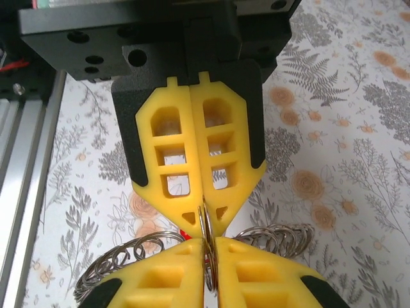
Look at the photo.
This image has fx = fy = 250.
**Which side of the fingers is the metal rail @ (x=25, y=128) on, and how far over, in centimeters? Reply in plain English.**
The TCP must translate sideways to align with the metal rail @ (x=25, y=128), by 23.4cm to the left.

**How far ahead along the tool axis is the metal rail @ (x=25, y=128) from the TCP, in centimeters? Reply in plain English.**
To be level with the metal rail @ (x=25, y=128), the gripper must still advance 23.6cm.

